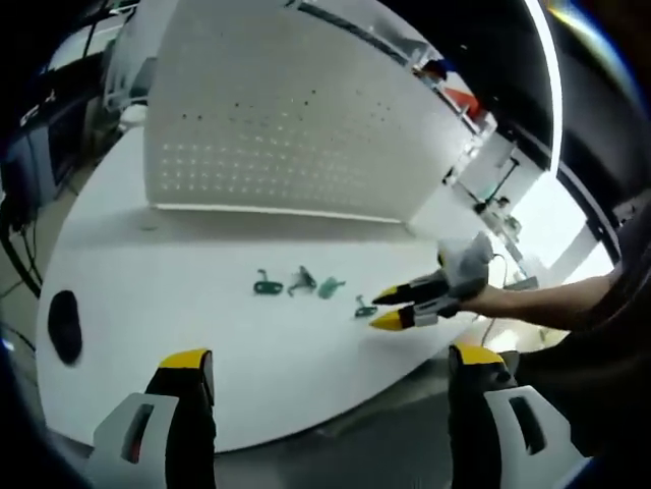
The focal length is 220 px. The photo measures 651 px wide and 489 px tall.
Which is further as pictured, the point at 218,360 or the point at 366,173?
the point at 366,173

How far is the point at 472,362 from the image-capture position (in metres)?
0.074

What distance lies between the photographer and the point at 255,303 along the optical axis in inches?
11.41

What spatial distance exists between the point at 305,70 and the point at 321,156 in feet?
0.548

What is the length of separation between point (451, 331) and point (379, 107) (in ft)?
1.646

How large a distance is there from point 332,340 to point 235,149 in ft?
1.095

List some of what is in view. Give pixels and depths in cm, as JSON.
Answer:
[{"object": "white perforated pegboard", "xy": [275, 112], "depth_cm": 27.7}]

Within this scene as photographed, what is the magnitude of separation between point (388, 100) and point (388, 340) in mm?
431

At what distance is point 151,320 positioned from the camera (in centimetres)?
19.5

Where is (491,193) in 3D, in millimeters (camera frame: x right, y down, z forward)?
(1775, -608, 1807)

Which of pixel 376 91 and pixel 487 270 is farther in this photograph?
pixel 376 91

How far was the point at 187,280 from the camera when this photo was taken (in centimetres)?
26.0

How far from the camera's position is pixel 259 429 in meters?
0.174

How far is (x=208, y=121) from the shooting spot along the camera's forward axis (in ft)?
0.792

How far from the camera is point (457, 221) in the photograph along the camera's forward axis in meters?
1.065

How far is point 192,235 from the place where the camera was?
31.0 cm

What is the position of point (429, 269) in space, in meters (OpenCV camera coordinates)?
(0.283, 0.057, 0.559)

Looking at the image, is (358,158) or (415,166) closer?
(358,158)
